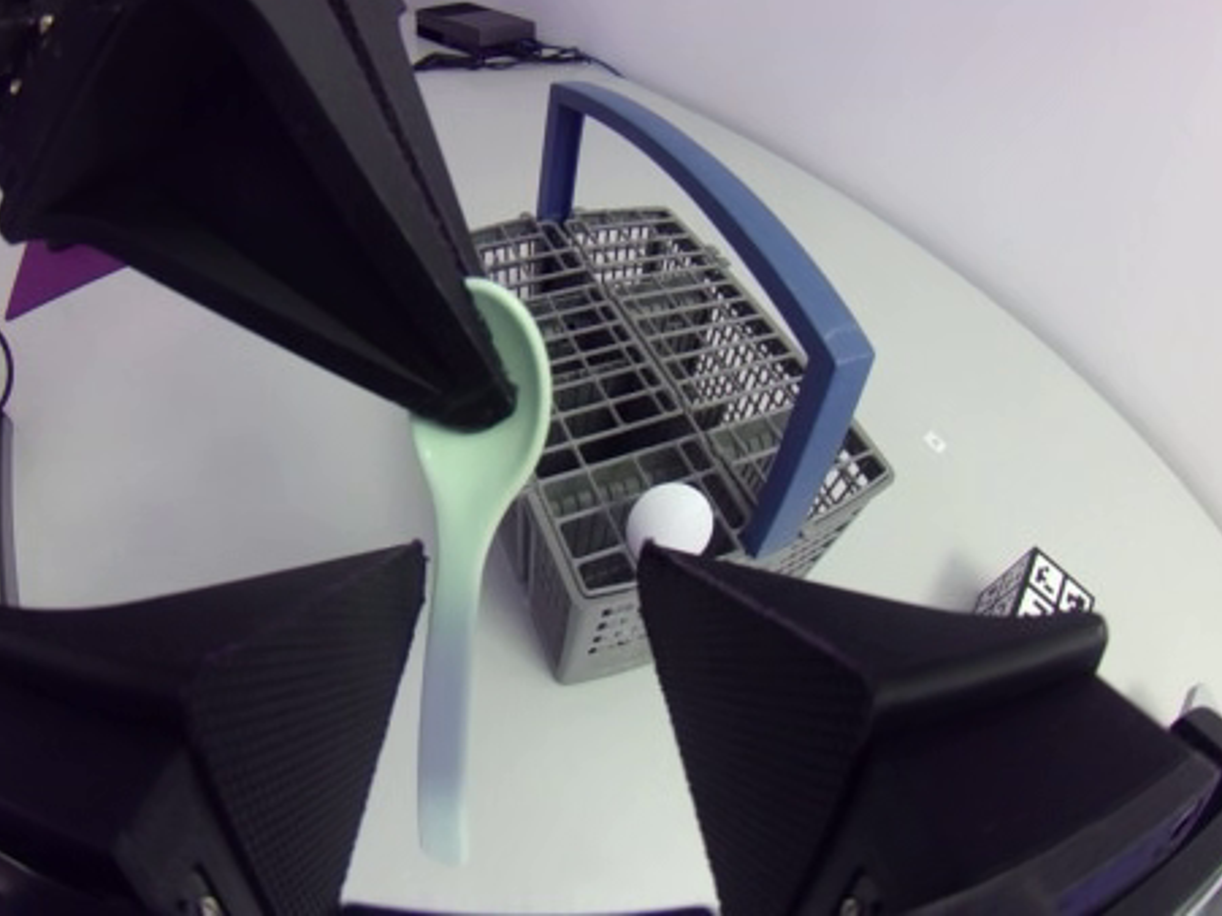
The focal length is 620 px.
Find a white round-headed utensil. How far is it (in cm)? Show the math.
Pixel: (665, 516)
Opposite edges: (626, 525), (712, 514)
Span in the image = sqrt((712 - 626)^2 + (525 - 514)^2) = 87 px
Physical span ≈ 2.7 cm
Depth = focal length * physical span / span in the image = 620 * 2.7 / 87 = 19.2 cm
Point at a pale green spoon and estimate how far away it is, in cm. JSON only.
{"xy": [464, 527], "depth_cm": 10.1}
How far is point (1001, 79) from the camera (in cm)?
41.9
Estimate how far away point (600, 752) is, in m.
0.260
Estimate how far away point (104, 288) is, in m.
0.494
